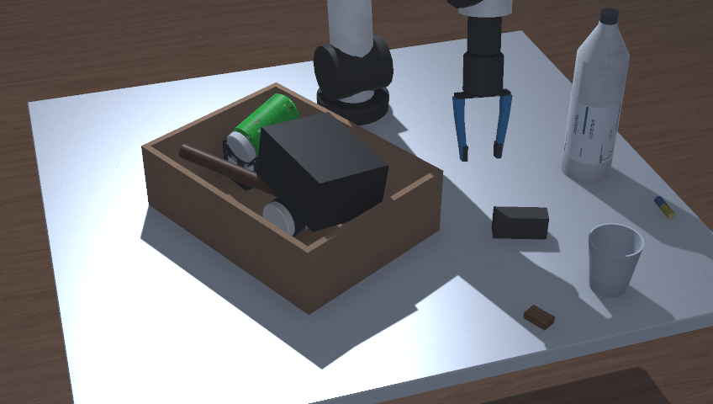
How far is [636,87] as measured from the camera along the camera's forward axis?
3.805 m

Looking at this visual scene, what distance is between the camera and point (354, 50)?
2.053m

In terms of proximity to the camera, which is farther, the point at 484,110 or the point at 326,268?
the point at 484,110

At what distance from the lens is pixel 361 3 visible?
2015 mm

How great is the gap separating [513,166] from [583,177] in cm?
12.7

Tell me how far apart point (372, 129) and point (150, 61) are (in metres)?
2.003

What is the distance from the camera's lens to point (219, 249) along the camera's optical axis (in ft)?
5.865

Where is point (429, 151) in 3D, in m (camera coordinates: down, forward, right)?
(-0.092, 2.041, 0.134)

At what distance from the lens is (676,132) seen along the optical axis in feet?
11.712

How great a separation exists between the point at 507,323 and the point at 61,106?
39.90 inches

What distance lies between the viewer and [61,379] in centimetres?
265.2

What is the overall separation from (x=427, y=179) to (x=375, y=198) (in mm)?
92

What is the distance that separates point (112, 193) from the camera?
192.8 cm

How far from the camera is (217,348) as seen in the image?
1616mm

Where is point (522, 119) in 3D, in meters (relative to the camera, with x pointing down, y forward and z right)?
(-0.160, 2.137, 0.320)

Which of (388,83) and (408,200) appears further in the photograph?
(388,83)

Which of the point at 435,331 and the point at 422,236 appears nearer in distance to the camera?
the point at 435,331
